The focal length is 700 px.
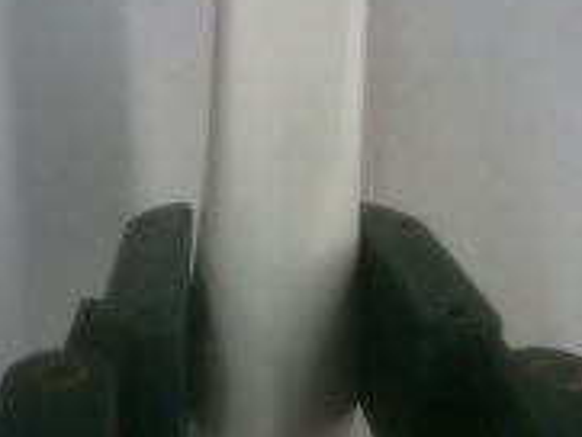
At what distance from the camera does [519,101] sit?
0.206 m

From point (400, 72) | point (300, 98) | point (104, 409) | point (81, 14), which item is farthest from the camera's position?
point (400, 72)

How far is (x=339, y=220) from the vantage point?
78 mm

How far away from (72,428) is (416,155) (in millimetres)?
151

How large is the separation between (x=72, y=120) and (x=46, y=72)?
13 mm

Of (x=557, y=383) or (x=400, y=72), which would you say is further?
(x=400, y=72)

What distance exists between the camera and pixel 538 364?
6.7 centimetres

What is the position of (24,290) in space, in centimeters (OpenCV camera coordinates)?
(-6.0, 1.6, 15.2)

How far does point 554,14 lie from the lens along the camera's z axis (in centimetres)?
21.3

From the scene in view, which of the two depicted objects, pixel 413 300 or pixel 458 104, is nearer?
pixel 413 300

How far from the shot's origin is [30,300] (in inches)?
6.01

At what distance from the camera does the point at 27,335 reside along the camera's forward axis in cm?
15.2

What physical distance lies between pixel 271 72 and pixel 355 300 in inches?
1.08

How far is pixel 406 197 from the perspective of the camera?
190mm

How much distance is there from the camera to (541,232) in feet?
0.675

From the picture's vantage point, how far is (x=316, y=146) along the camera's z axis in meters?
0.077

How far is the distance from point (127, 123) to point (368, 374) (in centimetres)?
10.5

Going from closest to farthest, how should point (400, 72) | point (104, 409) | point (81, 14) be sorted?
point (104, 409)
point (81, 14)
point (400, 72)

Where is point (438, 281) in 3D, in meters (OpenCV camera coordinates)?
(0.015, 0.006, 0.074)

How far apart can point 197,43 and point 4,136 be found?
52mm

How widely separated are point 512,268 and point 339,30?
0.460ft

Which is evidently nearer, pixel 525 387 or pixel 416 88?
pixel 525 387

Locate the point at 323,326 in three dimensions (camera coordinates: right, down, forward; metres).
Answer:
(0.003, 0.012, 0.078)
